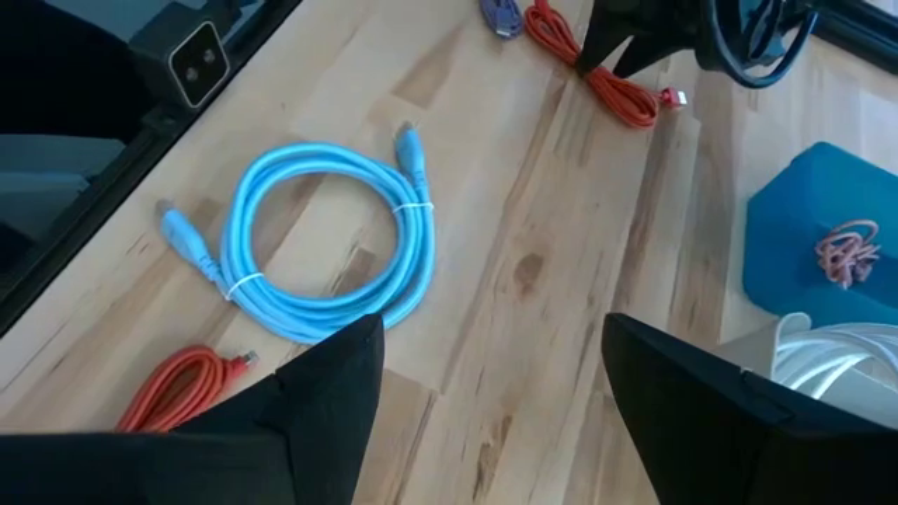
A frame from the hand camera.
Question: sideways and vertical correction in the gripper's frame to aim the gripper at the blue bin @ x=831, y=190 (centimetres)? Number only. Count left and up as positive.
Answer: -29.0, -2.4

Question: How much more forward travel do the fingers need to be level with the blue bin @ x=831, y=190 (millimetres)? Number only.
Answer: 263

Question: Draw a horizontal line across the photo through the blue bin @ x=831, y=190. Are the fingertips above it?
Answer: no

